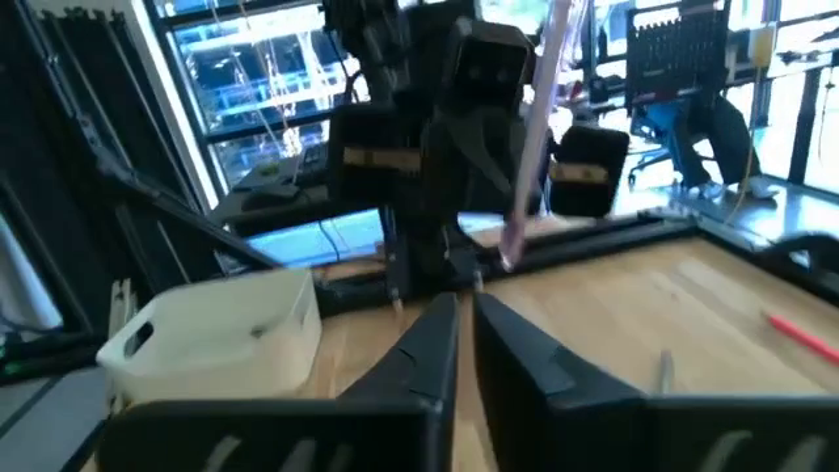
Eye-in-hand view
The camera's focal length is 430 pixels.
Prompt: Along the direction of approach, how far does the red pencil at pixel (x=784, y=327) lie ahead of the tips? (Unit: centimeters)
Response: About 24 cm along the axis.

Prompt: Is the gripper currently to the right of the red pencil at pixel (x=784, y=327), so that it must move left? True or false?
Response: False.

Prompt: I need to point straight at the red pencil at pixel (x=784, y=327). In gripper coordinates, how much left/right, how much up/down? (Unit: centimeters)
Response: Move the gripper 32 cm to the right and 16 cm down.

